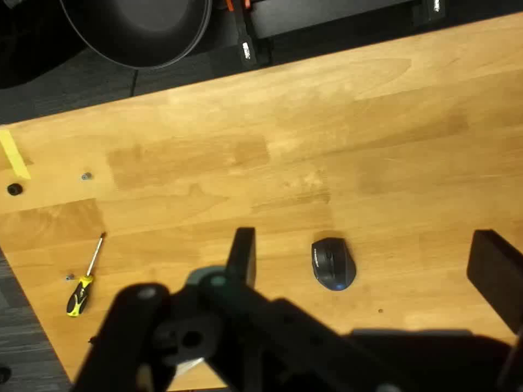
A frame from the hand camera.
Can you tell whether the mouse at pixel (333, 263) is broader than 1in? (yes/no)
yes
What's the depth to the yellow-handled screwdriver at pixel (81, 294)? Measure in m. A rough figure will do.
0.76
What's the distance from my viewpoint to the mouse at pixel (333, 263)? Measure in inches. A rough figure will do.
26
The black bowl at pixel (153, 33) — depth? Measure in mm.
685
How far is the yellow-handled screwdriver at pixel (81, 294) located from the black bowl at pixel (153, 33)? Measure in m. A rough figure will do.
0.50
